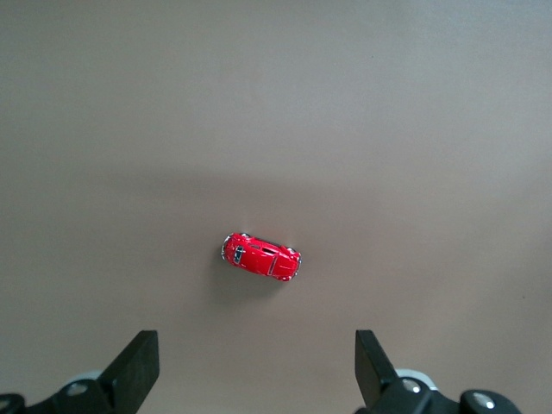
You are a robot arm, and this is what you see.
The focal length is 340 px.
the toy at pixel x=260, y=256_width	4.6cm
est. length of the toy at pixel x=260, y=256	10.9cm
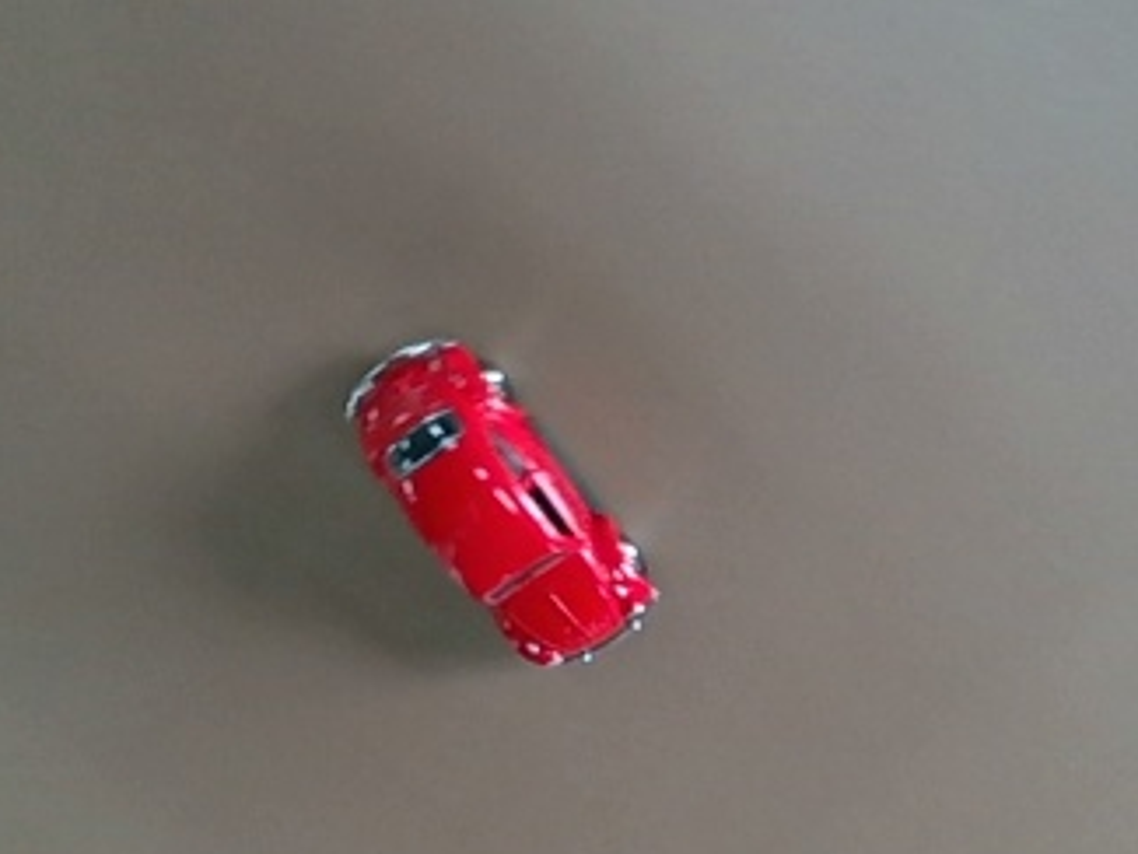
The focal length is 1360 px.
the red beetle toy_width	4.3cm
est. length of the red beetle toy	10.5cm
